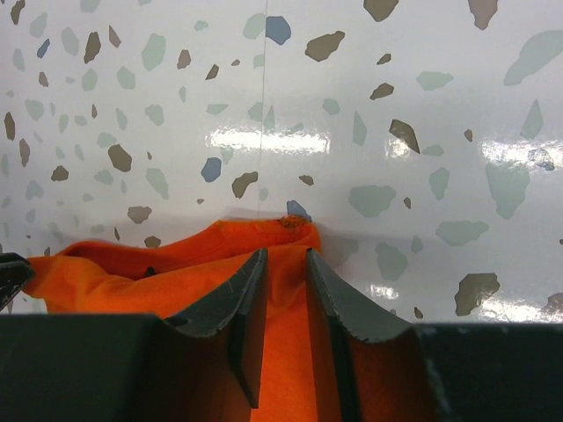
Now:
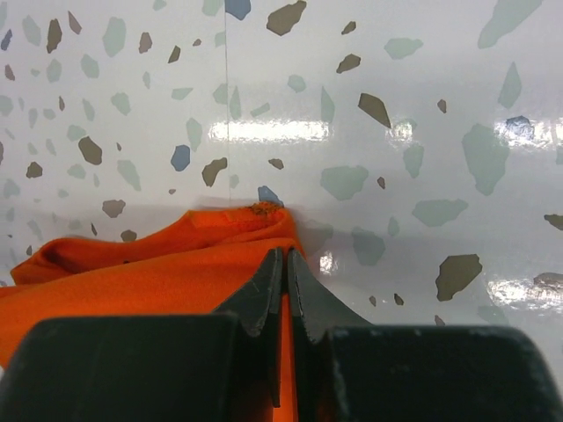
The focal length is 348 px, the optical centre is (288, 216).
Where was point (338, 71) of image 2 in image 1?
[371, 98]
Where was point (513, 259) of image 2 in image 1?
[529, 279]
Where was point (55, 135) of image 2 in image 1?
[85, 141]
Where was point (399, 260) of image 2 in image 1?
[421, 276]
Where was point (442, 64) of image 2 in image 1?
[471, 97]
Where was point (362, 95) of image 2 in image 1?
[394, 121]
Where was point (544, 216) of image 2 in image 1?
[560, 241]
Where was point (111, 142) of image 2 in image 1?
[141, 151]
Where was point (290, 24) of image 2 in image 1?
[328, 51]
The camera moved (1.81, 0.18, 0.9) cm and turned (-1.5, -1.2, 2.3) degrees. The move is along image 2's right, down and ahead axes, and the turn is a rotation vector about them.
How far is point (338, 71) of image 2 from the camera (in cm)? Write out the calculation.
In image 1: (371, 98)
Lens distortion: small
Without the rotation = (371, 98) rotated by (1.5, 1.2, -2.3) degrees = (374, 84)
Parallax in x = 374 − 338 = 36 px
Pixels from centre = 374 − 288 = 86 px
Depth = (focal length × move right − pixels from centre × move ahead) / parallax = (348 × 1.81 − 86 × 0.9) / 36 = (629.88 − 77.4) / 36 = 552.48 / 36 = 15.3 cm
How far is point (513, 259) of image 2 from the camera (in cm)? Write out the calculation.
In image 1: (529, 279)
Lens distortion: small
Without the rotation = (529, 279) rotated by (1.5, 1.2, -2.3) degrees = (541, 261)
Parallax in x = 541 − 513 = 28 px
Pixels from centre = 541 − 288 = 253 px
Depth = (focal length × move right − pixels from centre × move ahead) / parallax = (348 × 1.81 − 253 × 0.9) / 28 = (629.88 − 227.7) / 28 = 402.18 / 28 = 14.4 cm
